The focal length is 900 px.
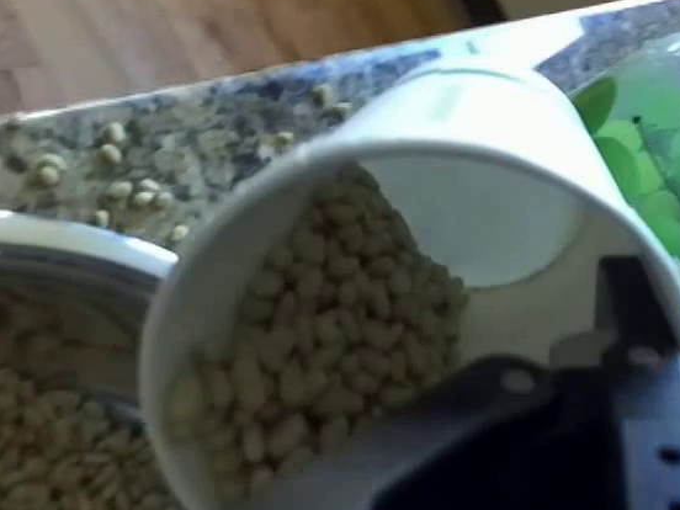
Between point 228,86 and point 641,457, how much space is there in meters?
0.367

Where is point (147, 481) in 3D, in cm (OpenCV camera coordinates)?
(-6.3, 7.5, 31.9)

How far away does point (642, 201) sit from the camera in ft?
1.031

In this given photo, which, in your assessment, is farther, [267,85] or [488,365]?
[267,85]

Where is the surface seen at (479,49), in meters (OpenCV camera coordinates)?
(0.090, -0.132, 0.571)

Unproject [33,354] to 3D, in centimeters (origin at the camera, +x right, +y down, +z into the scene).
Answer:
(-9.2, 3.0, 29.6)

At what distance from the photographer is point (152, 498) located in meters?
0.319

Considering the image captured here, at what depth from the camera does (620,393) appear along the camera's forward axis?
0.369 ft

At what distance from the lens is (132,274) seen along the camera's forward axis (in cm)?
28.0

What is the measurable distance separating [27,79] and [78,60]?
9.5 cm

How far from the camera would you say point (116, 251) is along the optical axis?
27.7cm

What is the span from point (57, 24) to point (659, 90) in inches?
52.19

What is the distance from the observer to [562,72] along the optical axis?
62.6 centimetres

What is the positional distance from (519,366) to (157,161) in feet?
0.982

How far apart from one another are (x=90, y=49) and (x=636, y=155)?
1321 mm

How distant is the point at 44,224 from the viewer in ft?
0.881

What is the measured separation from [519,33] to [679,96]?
321 mm

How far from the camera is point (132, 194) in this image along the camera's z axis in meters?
0.384

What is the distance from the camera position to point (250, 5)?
176.2 centimetres
